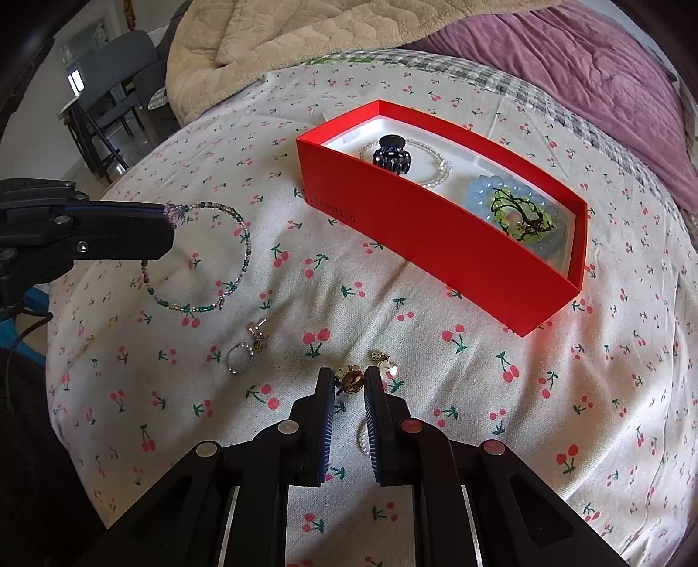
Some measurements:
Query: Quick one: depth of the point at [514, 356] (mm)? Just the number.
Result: 130
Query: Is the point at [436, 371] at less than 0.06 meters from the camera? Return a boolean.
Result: False
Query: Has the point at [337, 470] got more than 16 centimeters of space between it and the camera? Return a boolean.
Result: False
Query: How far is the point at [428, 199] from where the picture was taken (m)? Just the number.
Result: 0.117
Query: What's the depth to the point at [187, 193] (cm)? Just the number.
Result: 21.0
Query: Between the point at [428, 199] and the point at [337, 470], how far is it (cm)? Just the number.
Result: 13.7
